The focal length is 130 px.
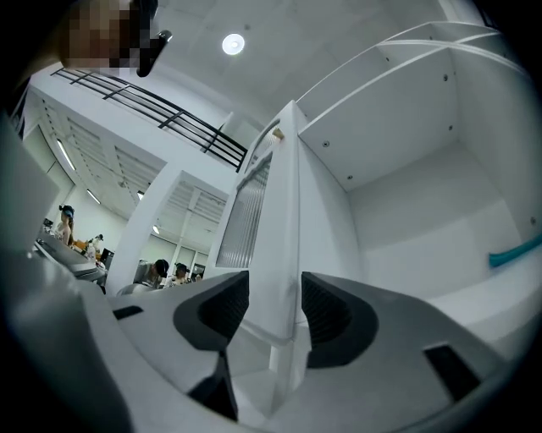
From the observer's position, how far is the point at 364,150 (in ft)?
0.767

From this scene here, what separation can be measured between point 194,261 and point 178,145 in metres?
6.069

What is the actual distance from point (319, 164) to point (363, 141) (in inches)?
4.34

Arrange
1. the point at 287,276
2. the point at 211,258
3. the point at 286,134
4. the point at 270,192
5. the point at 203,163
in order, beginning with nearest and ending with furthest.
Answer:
the point at 287,276
the point at 270,192
the point at 286,134
the point at 211,258
the point at 203,163

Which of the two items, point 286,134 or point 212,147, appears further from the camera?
point 212,147

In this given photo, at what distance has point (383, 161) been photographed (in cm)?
24.0

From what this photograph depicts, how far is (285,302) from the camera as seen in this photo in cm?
9.5

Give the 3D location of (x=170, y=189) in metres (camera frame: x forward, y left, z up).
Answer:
(1.261, 1.202, 0.291)

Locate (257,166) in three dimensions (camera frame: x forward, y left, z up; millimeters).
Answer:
(320, 38, 124)

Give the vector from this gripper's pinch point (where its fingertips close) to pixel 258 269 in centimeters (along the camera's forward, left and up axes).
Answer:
(3.7, 0.9, -1.3)

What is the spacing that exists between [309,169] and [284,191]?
0.265 ft

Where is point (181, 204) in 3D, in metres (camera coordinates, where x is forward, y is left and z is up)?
(2.237, 1.814, 0.187)

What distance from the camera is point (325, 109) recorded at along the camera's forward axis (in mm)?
390

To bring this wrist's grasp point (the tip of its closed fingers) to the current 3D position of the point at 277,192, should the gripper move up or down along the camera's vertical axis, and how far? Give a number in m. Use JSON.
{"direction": "up", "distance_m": 0.083}

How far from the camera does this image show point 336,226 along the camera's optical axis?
0.206m

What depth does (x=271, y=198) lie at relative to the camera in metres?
0.181

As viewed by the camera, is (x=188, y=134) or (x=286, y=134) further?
(x=188, y=134)

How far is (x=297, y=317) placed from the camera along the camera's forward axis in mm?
100

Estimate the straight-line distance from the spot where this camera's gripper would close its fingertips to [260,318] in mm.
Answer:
63

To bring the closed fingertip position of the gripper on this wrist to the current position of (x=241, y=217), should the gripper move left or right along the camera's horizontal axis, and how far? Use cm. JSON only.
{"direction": "left", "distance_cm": 6.0}

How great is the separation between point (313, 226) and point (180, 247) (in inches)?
282.45

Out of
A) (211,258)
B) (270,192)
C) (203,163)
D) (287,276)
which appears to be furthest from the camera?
(203,163)

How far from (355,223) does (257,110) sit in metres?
4.260

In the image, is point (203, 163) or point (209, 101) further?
point (209, 101)

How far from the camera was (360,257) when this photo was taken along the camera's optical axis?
25.2 cm

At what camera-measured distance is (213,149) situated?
213.3 cm

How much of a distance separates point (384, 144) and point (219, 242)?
17.80 inches
